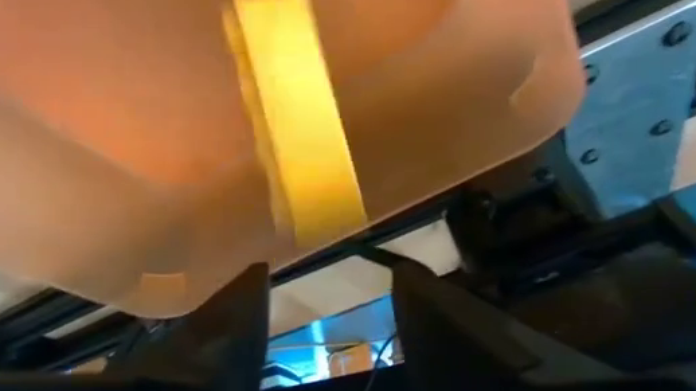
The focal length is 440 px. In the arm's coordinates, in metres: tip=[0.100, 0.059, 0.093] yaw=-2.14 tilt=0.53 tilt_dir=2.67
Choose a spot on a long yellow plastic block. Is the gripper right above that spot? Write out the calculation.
Long yellow plastic block: at (296, 121)
Spot straight below the gripper: (309, 58)
Gap right in the picture ≈ -0.008 m
Gap up in the picture ≈ 0.029 m, ignoring height (the point only appears below the landing spot because of the viewpoint)
Picture right, in the arm's axes = (cos(yaw), sin(yaw)) = (cos(-2.14), sin(-2.14)) = (-0.539, -0.842)
Picture up, in the arm's axes = (-sin(yaw), cos(yaw)) = (0.842, -0.539)
Move = gap right × picture right + gap up × picture up = -0.008 × (-0.539, -0.842) + 0.029 × (0.842, -0.539) = (0.029, -0.009) m
Target = tip + move = (0.100, 0.059) + (0.029, -0.009) = (0.129, 0.050) m
Length of the move = √(0.029² + (-0.009)²) = 0.030 m
Lined up (within 0.02 m)? 0.030 ≥ 0.02, so no
